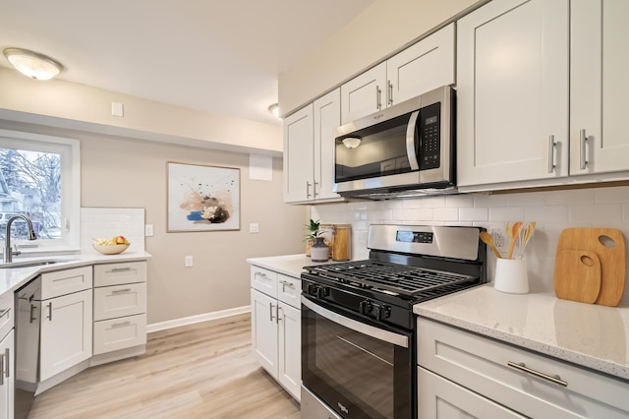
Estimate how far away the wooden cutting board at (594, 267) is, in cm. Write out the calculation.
Edge pixels: (590, 227), (590, 304)
Physical size ≈ 28.1 cm
Apparent size = 304 − 227 = 77 px
Focal length ≈ 290 px
Depth = focal length × physical size / apparent size = 290 × 28.1 / 77 = 105.8 cm
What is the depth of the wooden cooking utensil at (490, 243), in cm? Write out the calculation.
Edge pixels: (480, 232), (502, 257)
Physical size ≈ 16.2 cm
Apparent size = √((502 − 480)² + (257 − 232)²) = 33 px
Depth = focal length × physical size / apparent size = 290 × 16.2 / 33 = 142.4 cm
